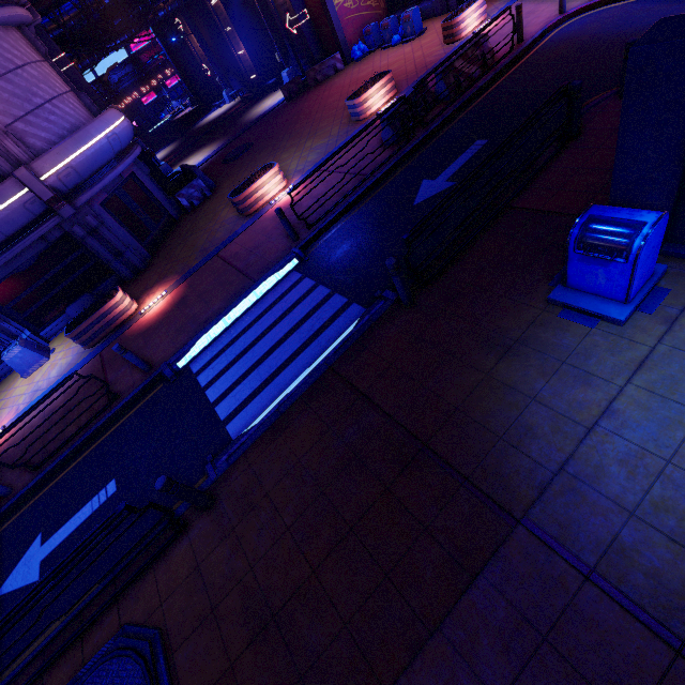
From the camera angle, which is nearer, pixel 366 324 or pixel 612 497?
pixel 612 497

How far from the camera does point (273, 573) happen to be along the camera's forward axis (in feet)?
15.2

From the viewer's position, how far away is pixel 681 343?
4.24 m

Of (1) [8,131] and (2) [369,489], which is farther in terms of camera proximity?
(1) [8,131]

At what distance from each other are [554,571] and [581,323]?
3.23 meters

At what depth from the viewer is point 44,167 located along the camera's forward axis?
1120 centimetres

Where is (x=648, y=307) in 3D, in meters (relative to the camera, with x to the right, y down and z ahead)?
(4.16, -0.47, 4.67)

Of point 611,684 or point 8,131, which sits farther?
point 8,131

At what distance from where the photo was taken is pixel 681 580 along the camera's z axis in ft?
10.1

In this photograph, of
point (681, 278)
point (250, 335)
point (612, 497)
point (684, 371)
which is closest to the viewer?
point (612, 497)

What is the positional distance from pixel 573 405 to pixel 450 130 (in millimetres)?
9958

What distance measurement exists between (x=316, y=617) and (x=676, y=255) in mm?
6879

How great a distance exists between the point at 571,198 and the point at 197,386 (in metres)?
8.89

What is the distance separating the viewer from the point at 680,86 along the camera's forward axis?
3.68 meters

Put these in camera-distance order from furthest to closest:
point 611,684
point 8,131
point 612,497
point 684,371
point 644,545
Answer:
point 8,131, point 684,371, point 612,497, point 644,545, point 611,684

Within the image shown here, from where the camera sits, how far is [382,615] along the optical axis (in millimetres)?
3842

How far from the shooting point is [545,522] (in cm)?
374

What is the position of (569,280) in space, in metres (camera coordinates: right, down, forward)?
(3.41, -0.92, 5.14)

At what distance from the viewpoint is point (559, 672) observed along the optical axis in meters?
3.05

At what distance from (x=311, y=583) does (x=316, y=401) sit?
2.68 metres

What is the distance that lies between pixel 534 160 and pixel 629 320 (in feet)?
14.2

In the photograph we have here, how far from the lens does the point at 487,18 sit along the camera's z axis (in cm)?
1559

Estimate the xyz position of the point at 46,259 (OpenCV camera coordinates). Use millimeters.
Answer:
(-11307, -3169, 13086)
